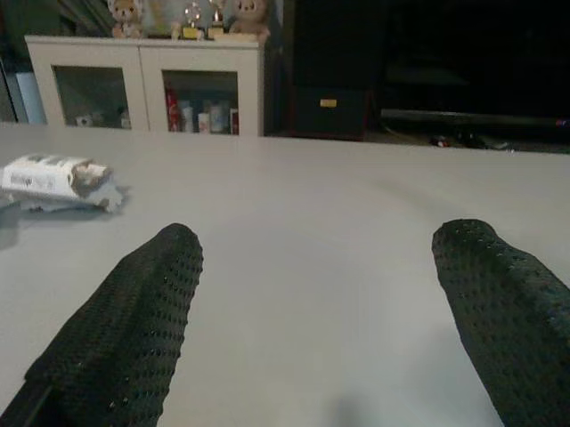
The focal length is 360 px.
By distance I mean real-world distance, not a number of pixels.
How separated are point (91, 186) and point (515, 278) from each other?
422 millimetres

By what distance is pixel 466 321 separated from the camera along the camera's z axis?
86mm

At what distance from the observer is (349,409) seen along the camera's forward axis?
0.628 ft

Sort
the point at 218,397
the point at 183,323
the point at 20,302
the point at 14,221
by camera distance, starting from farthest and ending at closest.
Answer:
the point at 14,221
the point at 20,302
the point at 218,397
the point at 183,323

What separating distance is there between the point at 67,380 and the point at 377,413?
0.178 m

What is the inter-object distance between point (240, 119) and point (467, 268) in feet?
3.590

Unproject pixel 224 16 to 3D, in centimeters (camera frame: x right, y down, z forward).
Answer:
(-22.0, -70.7, 128.0)

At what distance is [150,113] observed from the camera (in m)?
1.145

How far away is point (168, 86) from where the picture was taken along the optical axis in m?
1.127

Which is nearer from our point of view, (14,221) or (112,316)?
(112,316)

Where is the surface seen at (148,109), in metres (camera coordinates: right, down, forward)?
(-0.438, -0.331, 1.140)

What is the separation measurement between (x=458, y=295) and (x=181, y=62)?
113.7 cm

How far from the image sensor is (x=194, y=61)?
3.469 ft

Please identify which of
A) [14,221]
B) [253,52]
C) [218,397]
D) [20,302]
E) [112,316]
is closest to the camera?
[112,316]

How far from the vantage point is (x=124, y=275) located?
0.072 m

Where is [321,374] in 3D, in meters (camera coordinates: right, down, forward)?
(0.020, 0.094, 0.210)

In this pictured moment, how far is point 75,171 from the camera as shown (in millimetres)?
375

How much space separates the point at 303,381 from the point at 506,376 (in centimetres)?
15.4

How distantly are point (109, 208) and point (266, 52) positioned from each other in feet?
2.999

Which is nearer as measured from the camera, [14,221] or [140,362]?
[140,362]

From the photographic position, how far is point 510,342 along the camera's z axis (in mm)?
69

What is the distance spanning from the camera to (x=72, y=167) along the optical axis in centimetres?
37.0
